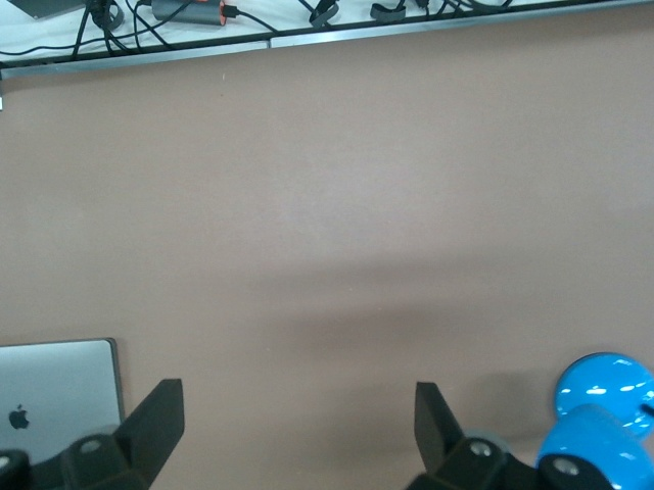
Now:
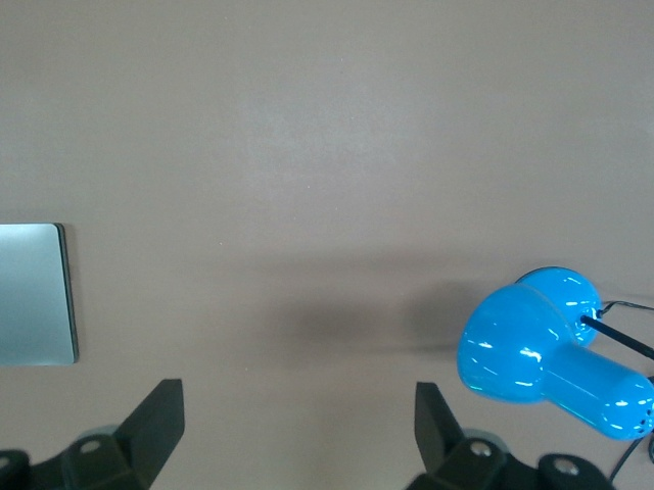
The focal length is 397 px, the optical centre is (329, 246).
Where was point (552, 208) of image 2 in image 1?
[594, 294]
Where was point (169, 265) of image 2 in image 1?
[217, 373]
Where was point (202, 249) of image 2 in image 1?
[250, 355]
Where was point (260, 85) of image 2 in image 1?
[299, 196]
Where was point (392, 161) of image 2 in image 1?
[432, 259]
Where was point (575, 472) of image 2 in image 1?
on the gripper
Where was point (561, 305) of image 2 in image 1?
[616, 392]
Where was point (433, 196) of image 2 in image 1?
[475, 290]
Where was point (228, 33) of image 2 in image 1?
[266, 150]
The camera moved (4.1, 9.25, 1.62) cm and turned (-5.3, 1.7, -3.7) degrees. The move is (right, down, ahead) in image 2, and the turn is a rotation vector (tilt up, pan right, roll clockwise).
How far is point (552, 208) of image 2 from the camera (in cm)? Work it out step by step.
Same point in image 1: (594, 294)
Lens distortion: small
Without the rotation = (594, 294) rotated by (5.3, -1.7, 3.7) degrees = (573, 273)
Disparity in y = 273 - 208 = 65 px
Pixels from centre = 273 - 246 = 27 px
Depth = (focal length × move down - pixels from centre × move ahead) / disparity = (397 × 9.25 - 27 × 1.62) / 65 = (3672.25 - 43.74) / 65 = 3628.51 / 65 = 55.8 cm
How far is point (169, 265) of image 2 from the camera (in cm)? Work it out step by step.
Same point in image 1: (217, 373)
Lens distortion: small
Without the rotation = (217, 373) rotated by (5.3, -1.7, 3.7) degrees = (200, 327)
Disparity in y = 327 - 265 = 62 px
Pixels from centre = 327 - 246 = 81 px
Depth = (focal length × move down - pixels from centre × move ahead) / disparity = (397 × 9.25 - 81 × 1.62) / 62 = (3672.25 - 131.22) / 62 = 3541.03 / 62 = 57.1 cm
